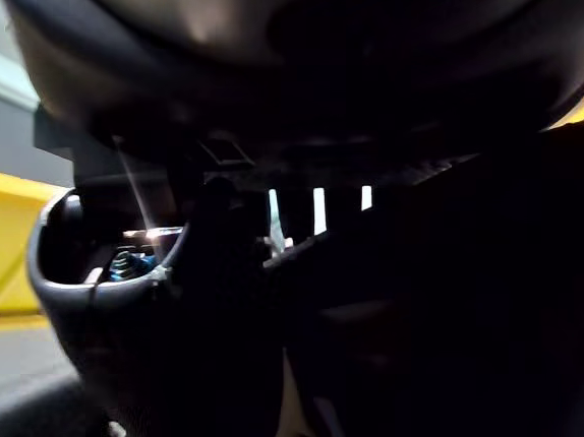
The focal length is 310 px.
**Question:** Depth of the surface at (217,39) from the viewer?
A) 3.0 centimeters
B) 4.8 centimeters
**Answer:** B

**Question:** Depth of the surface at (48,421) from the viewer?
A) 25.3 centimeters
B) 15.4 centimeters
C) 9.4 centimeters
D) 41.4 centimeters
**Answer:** C

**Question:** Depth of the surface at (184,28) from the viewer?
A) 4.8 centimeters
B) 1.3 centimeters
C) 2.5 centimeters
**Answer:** A

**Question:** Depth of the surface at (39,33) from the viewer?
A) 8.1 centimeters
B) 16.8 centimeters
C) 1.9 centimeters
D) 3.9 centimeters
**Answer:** D

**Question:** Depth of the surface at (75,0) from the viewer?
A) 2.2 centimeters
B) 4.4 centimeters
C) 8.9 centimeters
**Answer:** B

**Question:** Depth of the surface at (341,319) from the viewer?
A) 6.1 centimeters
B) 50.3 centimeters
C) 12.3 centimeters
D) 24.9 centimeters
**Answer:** A

